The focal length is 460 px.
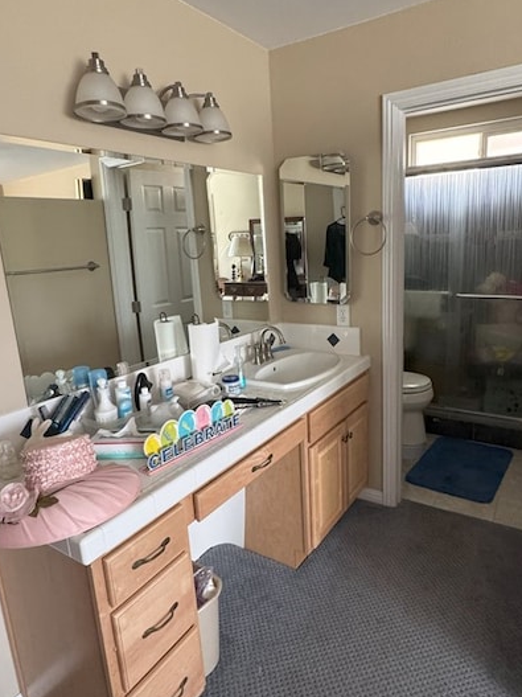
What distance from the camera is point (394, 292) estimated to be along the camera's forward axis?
2260 mm

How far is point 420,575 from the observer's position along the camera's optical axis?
2040mm

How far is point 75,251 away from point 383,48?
1.63 metres

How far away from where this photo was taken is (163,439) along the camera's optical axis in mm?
1357

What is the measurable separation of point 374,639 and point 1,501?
4.66 ft

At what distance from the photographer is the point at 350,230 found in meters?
2.30

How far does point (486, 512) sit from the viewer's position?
8.08 feet

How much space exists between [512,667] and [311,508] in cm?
90

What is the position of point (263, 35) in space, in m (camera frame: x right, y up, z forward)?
(0.02, 1.51, 2.18)

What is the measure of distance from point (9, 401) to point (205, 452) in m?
0.62

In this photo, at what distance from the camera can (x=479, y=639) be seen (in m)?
1.71

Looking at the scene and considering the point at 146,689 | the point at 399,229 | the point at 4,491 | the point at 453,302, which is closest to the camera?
the point at 4,491

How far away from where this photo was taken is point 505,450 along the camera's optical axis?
313 cm

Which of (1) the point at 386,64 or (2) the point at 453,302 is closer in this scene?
(1) the point at 386,64

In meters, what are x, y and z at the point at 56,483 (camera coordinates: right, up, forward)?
(-0.50, -0.33, 1.18)

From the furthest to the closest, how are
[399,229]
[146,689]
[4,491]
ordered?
[399,229], [146,689], [4,491]

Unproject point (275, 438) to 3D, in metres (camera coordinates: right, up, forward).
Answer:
(0.06, -0.33, 1.73)

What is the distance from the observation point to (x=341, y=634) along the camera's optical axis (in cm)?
178

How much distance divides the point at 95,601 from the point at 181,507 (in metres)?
0.30

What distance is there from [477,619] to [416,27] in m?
2.47

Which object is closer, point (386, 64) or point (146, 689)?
point (146, 689)

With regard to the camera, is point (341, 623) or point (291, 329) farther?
point (291, 329)

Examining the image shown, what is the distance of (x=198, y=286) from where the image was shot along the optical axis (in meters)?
2.13
